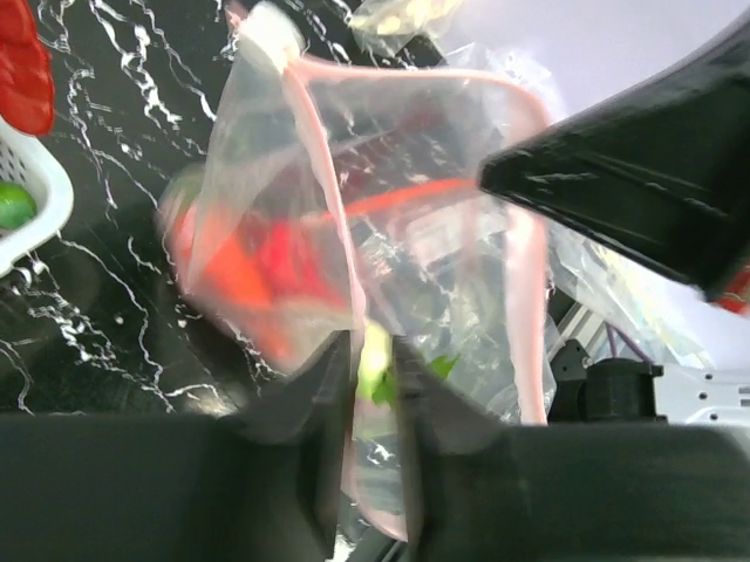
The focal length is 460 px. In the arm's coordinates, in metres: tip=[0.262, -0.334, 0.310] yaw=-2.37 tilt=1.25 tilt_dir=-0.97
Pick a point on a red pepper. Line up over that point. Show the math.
Red pepper: pixel (27, 88)
Where the gripper would land: (222, 408)
Error right in the picture ≈ -0.147 m
Error up in the picture ≈ 0.149 m
Picture right, in the arm's axes = (cos(yaw), sin(yaw)) = (cos(-2.37), sin(-2.37)) = (-0.717, -0.697)
Picture up, in the arm's axes = (-sin(yaw), cos(yaw)) = (0.697, -0.717)
Move = error right × picture right + error up × picture up = -0.147 × (-0.717, -0.697) + 0.149 × (0.697, -0.717) = (0.209, -0.004) m
Target = tip + move = (0.262, -0.334) + (0.209, -0.004) = (0.471, -0.338) m
Length of the move = √(0.209² + (-0.004)²) = 0.209 m
Lined up before moving (within 0.02 m)? 0.209 ≥ 0.02, so no
